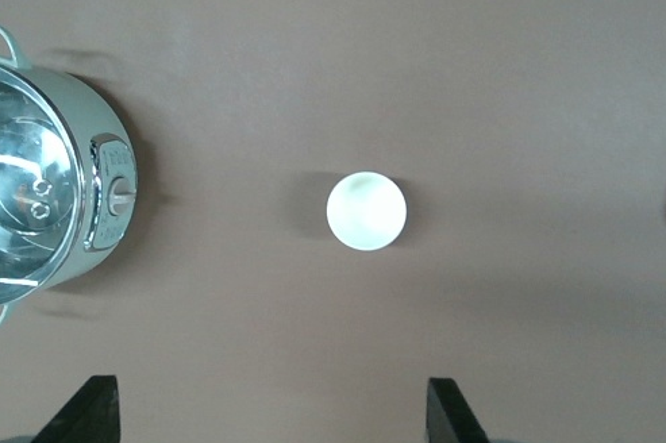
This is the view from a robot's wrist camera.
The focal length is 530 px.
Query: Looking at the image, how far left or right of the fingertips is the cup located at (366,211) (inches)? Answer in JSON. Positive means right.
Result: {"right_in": 2.7}
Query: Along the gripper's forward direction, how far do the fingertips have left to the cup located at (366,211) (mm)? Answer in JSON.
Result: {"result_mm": 352}
